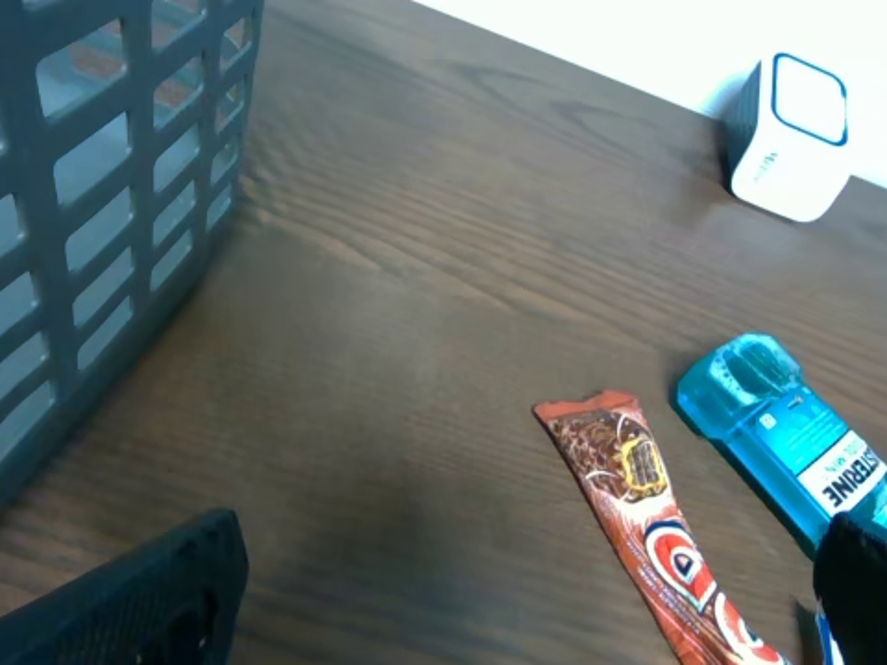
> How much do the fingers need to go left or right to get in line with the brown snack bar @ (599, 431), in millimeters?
33 millimeters right
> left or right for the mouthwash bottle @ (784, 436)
Right
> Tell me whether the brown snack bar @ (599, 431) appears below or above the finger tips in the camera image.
Above
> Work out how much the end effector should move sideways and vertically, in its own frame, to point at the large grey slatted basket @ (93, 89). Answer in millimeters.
93 millimeters left, 63 millimeters up
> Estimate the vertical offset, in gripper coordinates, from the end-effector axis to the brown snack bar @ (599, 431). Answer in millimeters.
84 millimeters down
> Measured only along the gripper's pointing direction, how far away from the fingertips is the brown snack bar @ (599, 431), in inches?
5.9 inches
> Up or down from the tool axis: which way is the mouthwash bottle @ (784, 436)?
Down
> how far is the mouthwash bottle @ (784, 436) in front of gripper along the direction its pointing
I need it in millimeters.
164 millimeters
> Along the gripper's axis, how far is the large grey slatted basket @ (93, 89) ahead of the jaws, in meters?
0.068 meters
